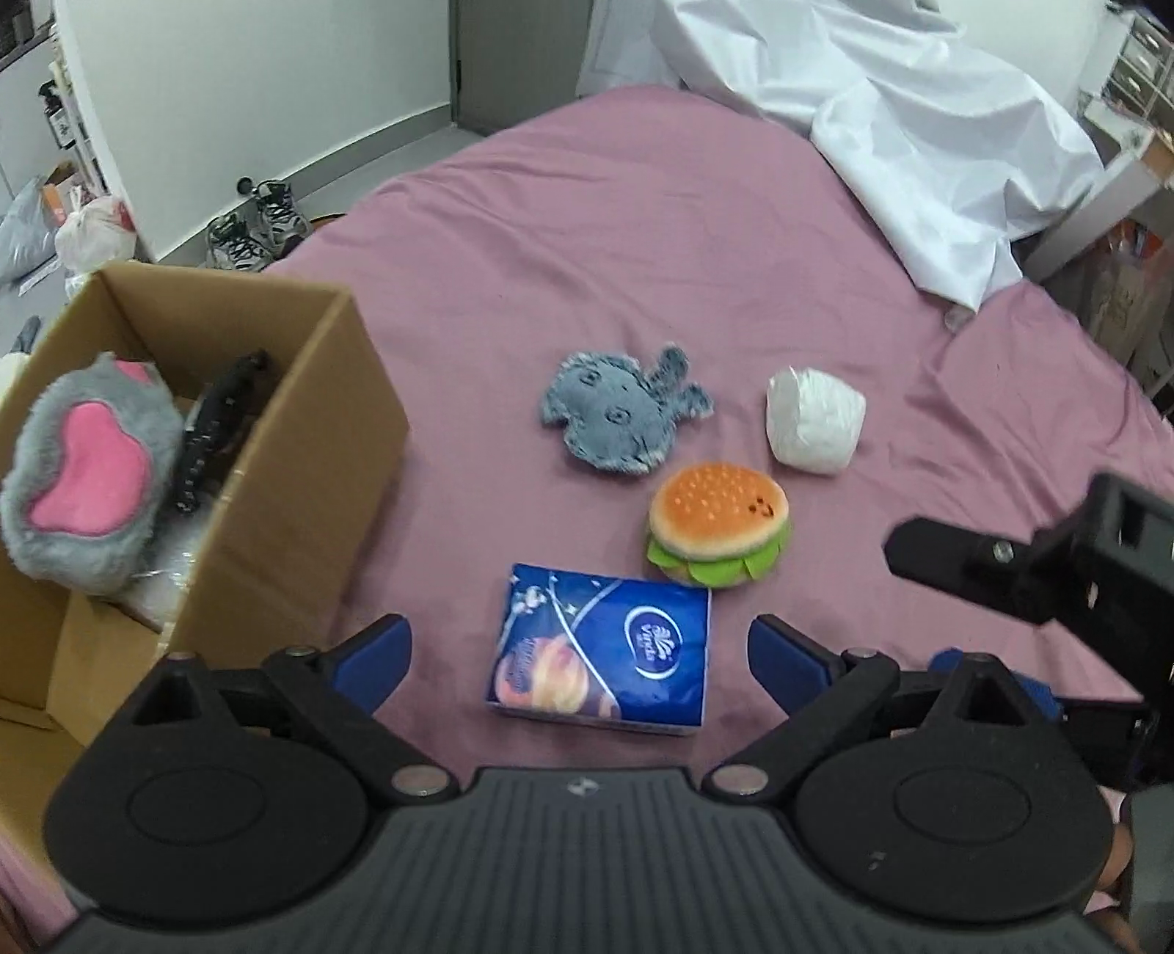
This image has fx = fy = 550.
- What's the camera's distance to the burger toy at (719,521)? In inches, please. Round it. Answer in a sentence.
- The camera sees the burger toy at (719,521) at a depth of 7 inches.
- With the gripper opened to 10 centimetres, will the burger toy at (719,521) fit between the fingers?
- Yes.
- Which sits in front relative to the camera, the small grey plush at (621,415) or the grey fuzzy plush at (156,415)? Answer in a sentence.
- Weighing the small grey plush at (621,415) against the grey fuzzy plush at (156,415) for camera distance, the nearer is the grey fuzzy plush.
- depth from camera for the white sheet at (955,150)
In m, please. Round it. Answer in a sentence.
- Seen from the camera, the white sheet at (955,150) lies at a depth of 0.40 metres.
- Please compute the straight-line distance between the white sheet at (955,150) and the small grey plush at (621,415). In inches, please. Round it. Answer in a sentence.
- The white sheet at (955,150) and the small grey plush at (621,415) are 21 inches apart.
